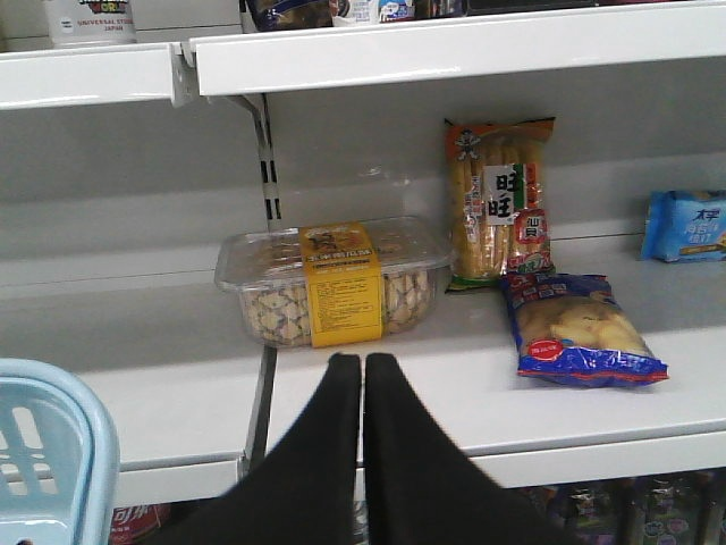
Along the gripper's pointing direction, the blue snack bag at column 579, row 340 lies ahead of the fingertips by 32 centimetres.
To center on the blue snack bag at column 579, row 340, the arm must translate right.
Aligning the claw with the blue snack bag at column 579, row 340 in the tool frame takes 19 centimetres to the right and 17 centimetres down.
